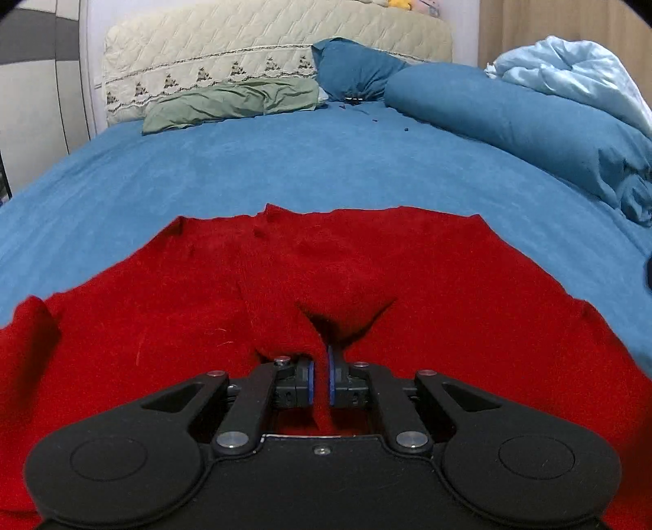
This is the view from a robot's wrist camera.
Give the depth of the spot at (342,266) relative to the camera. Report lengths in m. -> I'd say 0.19 metres.
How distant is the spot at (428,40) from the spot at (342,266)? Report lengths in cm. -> It comes to 162 centimetres.
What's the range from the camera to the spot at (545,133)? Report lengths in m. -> Somewhere near 0.40 metres.
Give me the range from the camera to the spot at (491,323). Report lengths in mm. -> Around 164 millimetres.
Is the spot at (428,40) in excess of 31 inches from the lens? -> yes
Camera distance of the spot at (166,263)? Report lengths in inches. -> I'd estimate 9 inches.
